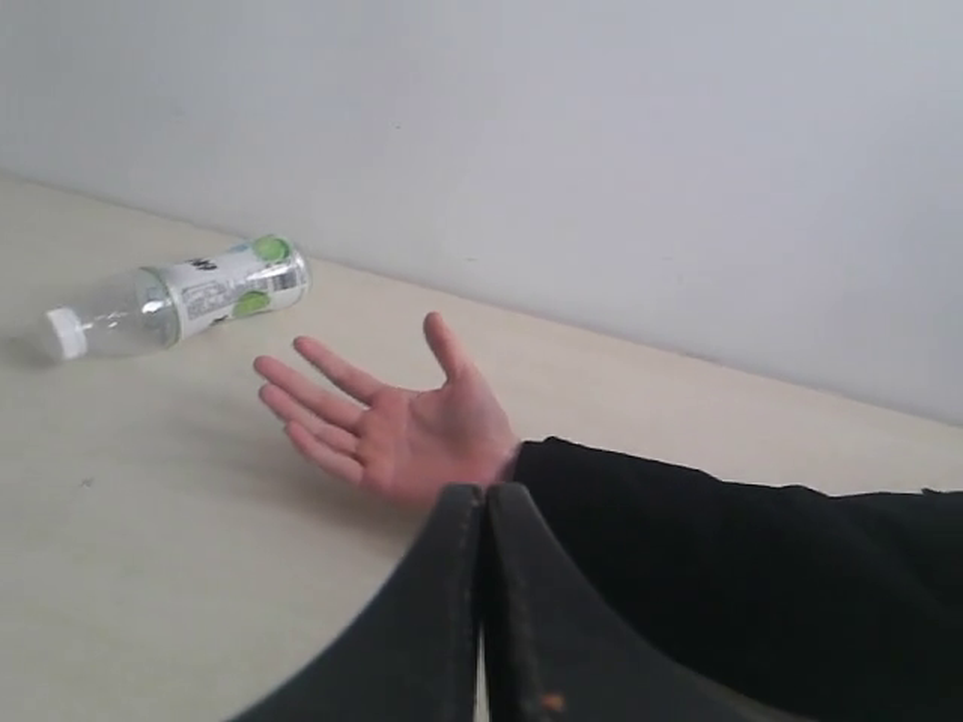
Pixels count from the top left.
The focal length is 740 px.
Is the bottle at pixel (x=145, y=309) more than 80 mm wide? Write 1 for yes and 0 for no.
0

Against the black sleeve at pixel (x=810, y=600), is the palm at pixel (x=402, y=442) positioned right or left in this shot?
left

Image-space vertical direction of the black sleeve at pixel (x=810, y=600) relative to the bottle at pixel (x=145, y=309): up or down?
down

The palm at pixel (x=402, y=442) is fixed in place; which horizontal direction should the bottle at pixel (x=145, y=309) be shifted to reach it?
right

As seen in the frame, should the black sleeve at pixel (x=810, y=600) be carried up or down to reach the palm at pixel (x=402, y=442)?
up

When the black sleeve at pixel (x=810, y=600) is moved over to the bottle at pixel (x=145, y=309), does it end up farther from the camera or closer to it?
farther

